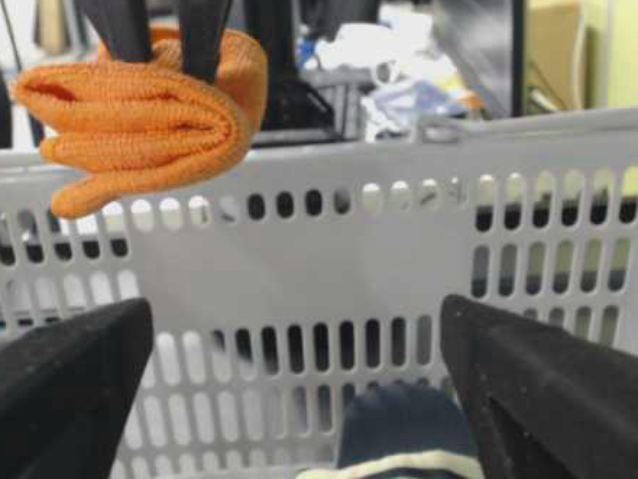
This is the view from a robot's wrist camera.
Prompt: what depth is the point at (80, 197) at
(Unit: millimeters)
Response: Around 276mm

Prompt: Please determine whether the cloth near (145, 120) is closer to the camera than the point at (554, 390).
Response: No

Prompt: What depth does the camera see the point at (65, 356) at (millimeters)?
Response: Around 120mm

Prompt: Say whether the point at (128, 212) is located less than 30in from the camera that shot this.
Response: Yes

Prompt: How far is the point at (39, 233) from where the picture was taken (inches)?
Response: Around 16.6in

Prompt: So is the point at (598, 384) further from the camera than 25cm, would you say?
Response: No

